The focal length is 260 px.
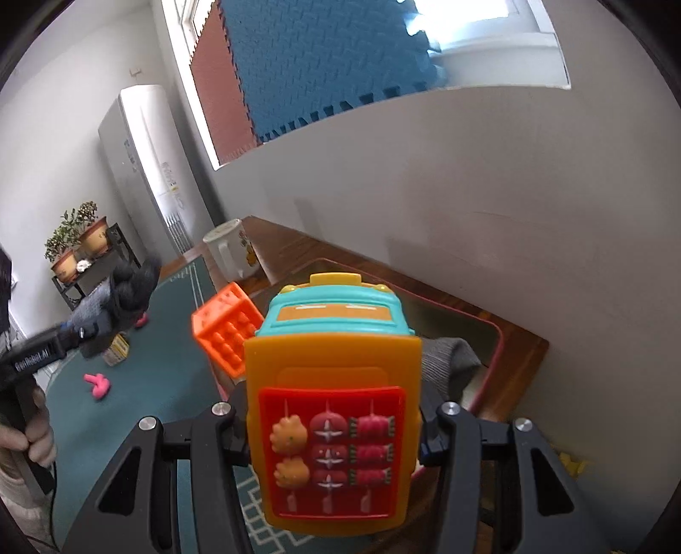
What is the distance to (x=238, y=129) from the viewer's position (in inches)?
25.81

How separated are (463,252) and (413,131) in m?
0.131

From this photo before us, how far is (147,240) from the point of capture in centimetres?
134.6

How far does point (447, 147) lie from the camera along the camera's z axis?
188 mm

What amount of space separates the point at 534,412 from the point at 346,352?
324 millimetres

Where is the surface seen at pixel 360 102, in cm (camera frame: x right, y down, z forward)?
(3.5, -24.3, 27.6)

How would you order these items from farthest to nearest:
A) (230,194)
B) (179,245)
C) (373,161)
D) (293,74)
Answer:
1. (179,245)
2. (230,194)
3. (293,74)
4. (373,161)

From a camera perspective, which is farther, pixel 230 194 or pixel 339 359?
pixel 230 194

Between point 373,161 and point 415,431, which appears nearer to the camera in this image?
point 415,431

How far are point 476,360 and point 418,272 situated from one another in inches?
7.72

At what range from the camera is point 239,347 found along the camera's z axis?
190 mm

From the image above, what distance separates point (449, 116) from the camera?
16.6 cm

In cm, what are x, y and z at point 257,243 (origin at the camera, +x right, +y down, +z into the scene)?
(-19.0, -11.7, 63.0)

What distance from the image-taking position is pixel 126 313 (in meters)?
0.164

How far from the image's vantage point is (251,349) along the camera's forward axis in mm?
70

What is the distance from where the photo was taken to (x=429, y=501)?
126 mm

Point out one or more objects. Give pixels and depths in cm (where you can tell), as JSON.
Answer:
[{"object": "tall standing air conditioner", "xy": [147, 170], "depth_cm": 102.8}, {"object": "orange-and-teal plastic toy cart", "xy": [334, 409], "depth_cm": 6.5}, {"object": "dark shelf", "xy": [91, 272]}, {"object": "red-rimmed tray", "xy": [498, 341], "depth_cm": 15.2}]

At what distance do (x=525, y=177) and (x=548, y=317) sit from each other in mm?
126
